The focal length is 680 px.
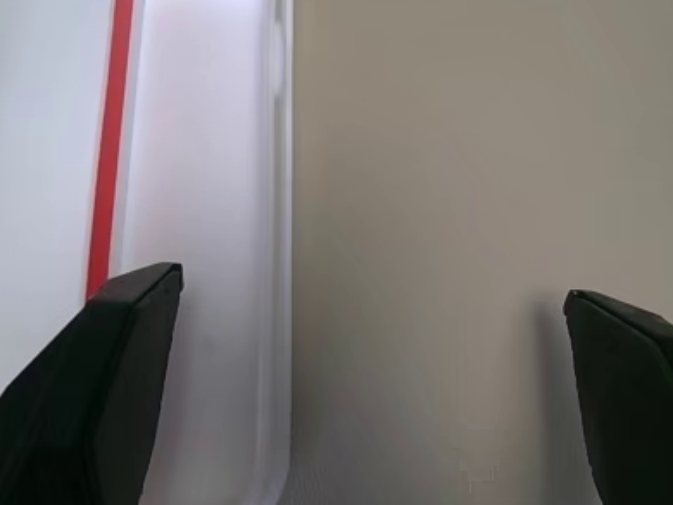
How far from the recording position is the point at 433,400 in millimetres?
132

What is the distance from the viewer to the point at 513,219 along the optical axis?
0.14 metres

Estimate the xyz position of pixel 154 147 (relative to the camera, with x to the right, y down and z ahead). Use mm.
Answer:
(-41, -24, 154)

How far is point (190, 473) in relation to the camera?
0.13 meters

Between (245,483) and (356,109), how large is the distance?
85mm

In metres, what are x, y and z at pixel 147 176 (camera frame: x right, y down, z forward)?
(-0.042, -0.017, 0.152)

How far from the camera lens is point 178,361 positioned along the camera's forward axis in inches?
5.35

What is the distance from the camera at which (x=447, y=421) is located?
0.13m

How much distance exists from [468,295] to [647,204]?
0.04 metres

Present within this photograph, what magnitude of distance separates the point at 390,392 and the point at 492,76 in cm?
7.5

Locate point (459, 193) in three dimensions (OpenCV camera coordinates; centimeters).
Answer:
(2.6, -1.2, 14.7)

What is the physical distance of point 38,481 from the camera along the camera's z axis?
7.3 cm

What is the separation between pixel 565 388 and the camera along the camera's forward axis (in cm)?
13.1

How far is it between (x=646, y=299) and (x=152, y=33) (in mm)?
126

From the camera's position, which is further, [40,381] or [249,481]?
[249,481]

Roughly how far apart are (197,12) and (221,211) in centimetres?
5.3

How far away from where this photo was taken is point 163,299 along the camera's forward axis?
11.3cm

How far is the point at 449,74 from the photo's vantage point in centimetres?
15.8

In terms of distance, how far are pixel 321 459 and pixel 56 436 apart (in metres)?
0.07

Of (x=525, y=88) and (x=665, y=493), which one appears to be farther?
(x=525, y=88)
